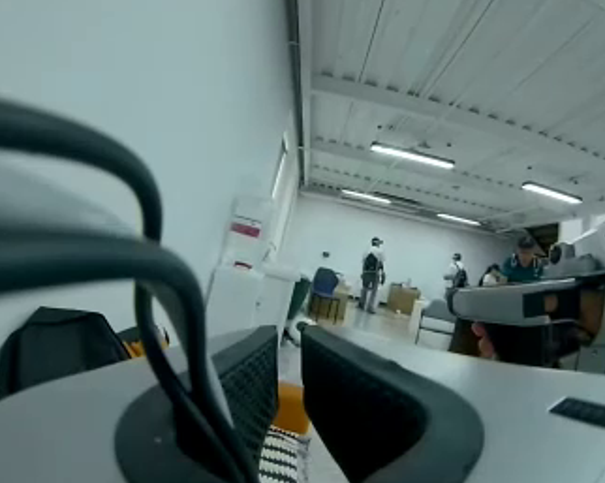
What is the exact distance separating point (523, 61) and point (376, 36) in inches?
47.36

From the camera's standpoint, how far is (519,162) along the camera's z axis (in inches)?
129.43

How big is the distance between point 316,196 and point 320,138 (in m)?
1.001

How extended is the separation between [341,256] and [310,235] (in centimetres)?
60.9

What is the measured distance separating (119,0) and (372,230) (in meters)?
4.646

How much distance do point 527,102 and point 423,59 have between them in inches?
45.12

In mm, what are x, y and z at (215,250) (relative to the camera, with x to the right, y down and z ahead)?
(-490, 61, 1563)

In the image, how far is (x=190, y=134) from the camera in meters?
0.929

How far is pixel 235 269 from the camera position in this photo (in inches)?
62.28

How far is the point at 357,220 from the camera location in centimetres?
473.4

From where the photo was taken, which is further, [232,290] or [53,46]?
[232,290]

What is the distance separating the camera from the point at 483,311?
8.40 inches

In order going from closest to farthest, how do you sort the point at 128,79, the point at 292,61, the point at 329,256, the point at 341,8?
the point at 128,79, the point at 341,8, the point at 292,61, the point at 329,256

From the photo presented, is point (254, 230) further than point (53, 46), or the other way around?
point (254, 230)

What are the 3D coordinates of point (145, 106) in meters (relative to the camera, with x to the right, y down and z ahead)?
(-0.419, -0.350, 0.630)

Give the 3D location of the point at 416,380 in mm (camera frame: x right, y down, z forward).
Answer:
(34, 43, 81)

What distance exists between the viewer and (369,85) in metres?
2.537

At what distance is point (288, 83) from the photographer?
234.3cm

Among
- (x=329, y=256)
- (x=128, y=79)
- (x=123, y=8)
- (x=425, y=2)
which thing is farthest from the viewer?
(x=329, y=256)

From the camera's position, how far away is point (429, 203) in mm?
4668

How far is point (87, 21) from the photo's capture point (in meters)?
0.346

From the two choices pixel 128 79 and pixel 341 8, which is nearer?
pixel 128 79

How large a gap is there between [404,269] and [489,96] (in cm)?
314.9
